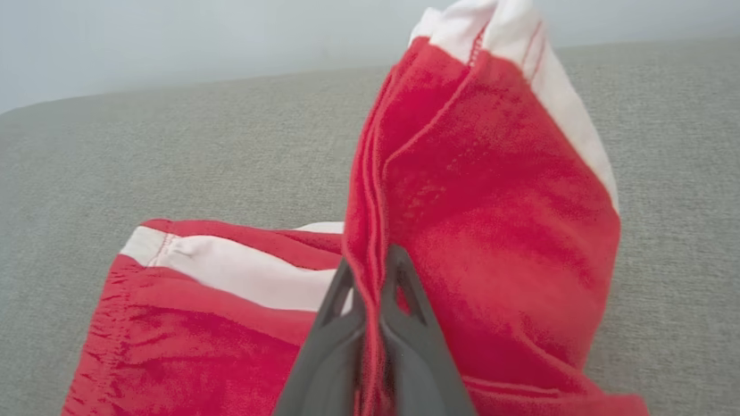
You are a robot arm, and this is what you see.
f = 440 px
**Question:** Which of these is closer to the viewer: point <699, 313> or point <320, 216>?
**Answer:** point <699, 313>

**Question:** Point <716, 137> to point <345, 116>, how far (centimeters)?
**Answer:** about 22.3 cm

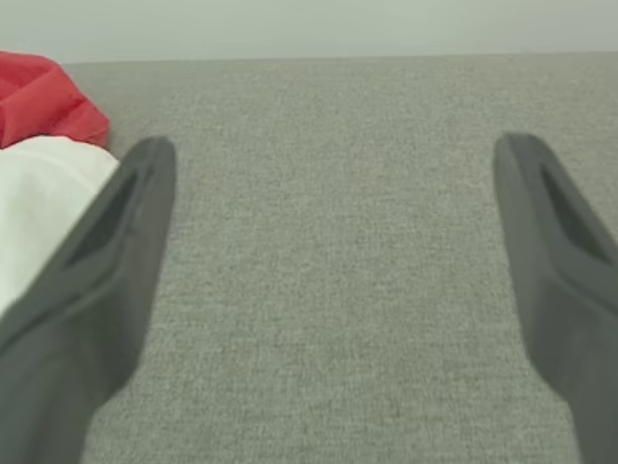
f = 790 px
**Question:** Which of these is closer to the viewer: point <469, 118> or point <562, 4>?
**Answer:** point <469, 118>

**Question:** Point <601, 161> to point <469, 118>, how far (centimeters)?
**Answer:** about 7.0 cm

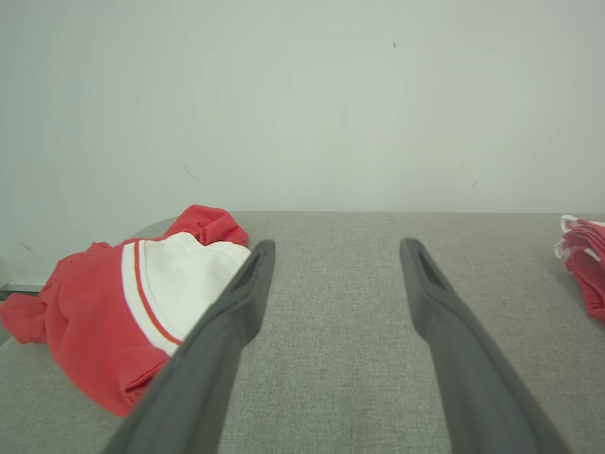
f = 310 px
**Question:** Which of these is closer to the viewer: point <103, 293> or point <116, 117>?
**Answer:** point <103, 293>

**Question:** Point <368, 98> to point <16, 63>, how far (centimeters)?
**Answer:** about 66.5 cm

